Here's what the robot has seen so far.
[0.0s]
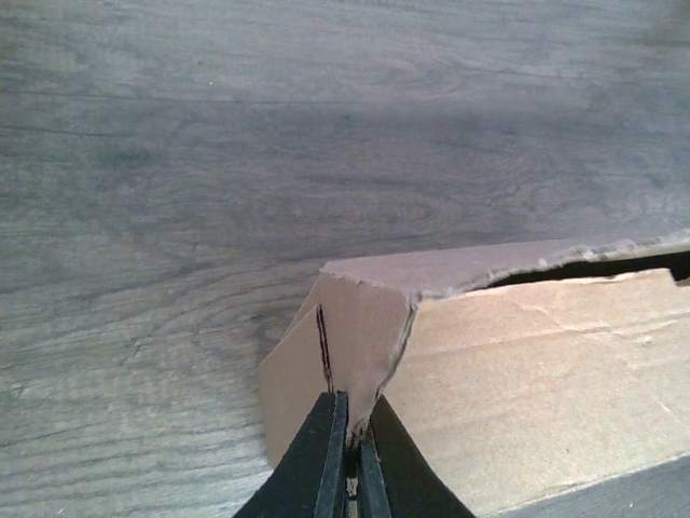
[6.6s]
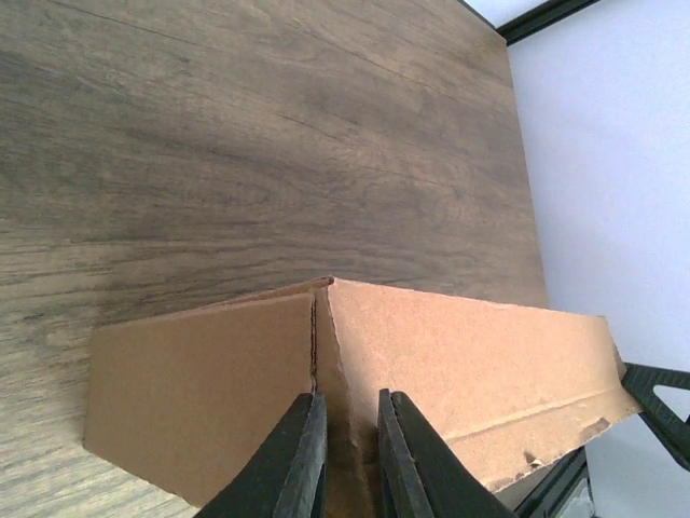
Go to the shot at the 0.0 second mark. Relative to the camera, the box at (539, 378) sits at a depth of 12.6 centimetres.
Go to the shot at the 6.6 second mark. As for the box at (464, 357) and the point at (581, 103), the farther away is the point at (581, 103).
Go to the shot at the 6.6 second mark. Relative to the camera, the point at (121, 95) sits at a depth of 25.3 centimetres.
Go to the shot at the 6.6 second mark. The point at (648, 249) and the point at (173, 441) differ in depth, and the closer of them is the point at (173, 441).
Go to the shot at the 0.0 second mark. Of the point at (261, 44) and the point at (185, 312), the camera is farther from the point at (261, 44).
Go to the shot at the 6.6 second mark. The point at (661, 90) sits 63.0 centimetres from the camera.
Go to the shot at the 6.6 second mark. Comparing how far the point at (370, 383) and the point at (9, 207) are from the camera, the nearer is the point at (370, 383).
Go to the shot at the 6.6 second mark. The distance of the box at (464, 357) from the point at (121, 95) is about 24.7 centimetres.
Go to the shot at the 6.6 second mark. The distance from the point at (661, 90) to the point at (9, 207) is 80.1 centimetres.
